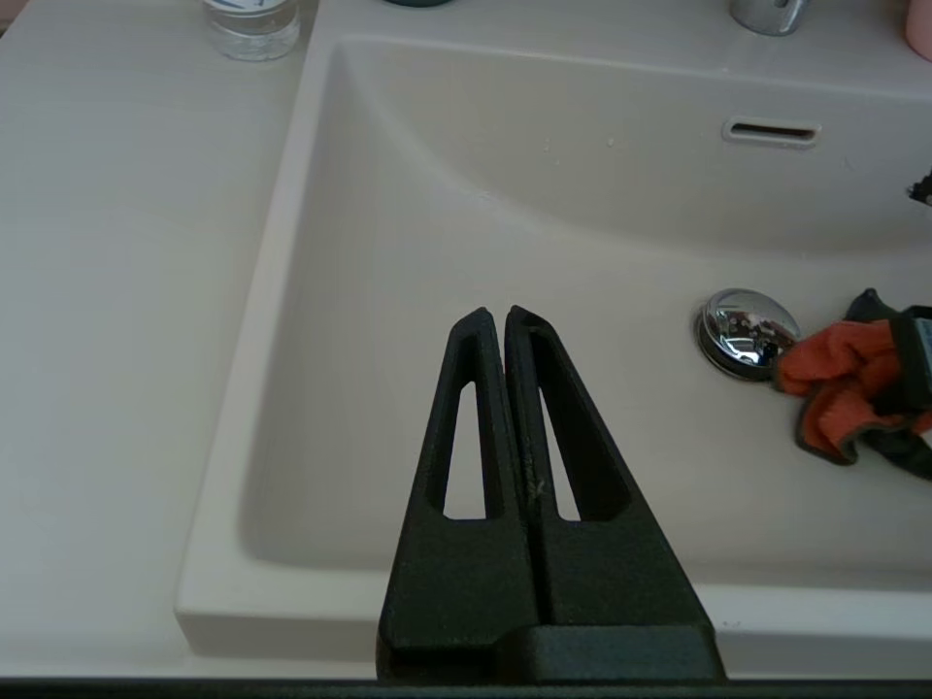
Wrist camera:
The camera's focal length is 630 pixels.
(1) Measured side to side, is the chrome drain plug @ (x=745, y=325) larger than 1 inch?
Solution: Yes
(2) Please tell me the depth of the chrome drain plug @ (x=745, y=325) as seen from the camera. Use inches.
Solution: 16.8 inches or so.
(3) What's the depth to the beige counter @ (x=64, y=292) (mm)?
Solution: That's 327 millimetres.
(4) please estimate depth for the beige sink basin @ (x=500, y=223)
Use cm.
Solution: Roughly 45.2 centimetres.
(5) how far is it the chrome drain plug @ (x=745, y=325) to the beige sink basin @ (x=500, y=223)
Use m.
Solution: My estimate is 0.184 metres.
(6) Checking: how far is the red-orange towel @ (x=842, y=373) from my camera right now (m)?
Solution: Close to 0.384 metres.
